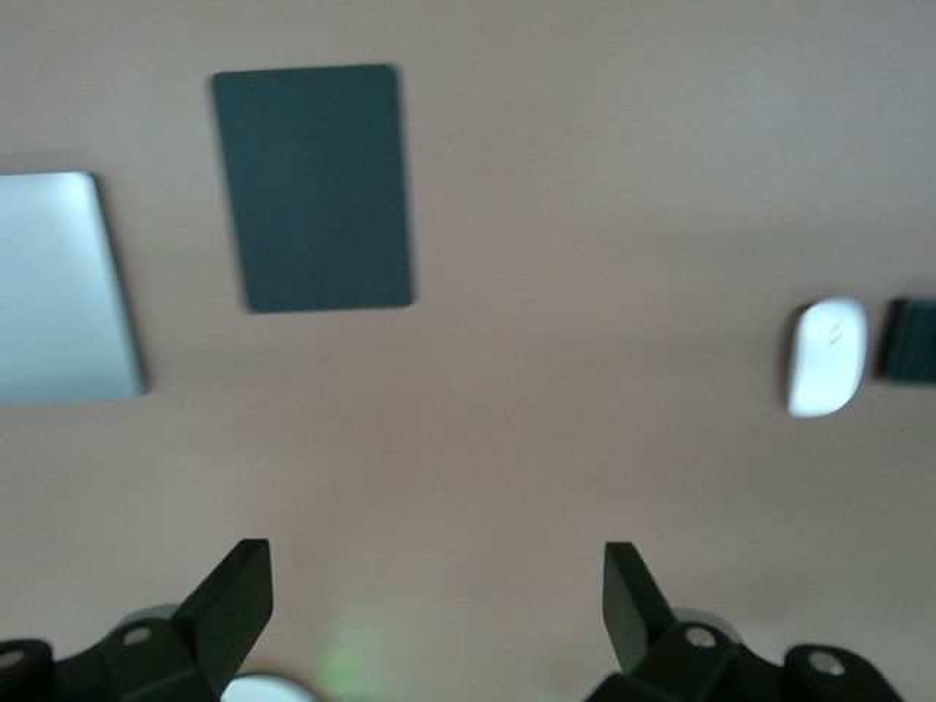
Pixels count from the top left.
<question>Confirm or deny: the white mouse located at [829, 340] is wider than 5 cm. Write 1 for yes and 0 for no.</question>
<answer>1</answer>
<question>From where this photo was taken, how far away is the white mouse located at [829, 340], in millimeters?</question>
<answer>517 mm.</answer>
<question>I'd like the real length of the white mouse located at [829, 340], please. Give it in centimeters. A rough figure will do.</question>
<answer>11 cm.</answer>
